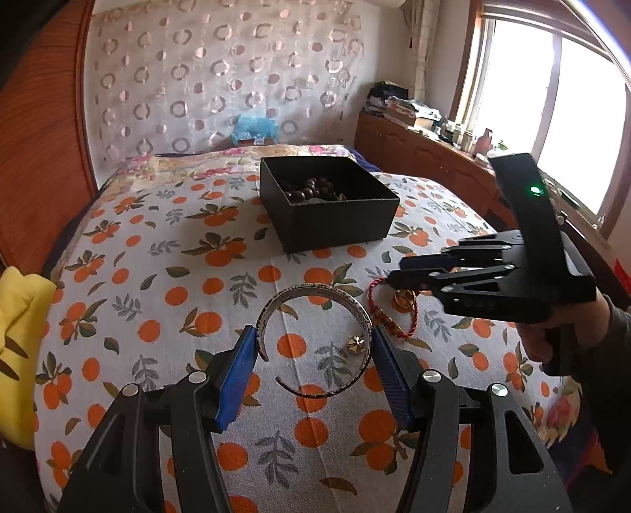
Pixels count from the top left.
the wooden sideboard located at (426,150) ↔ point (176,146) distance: 195.0 cm
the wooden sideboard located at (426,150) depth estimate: 141.4 cm
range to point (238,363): 8.9 cm
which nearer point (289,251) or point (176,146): Point (289,251)
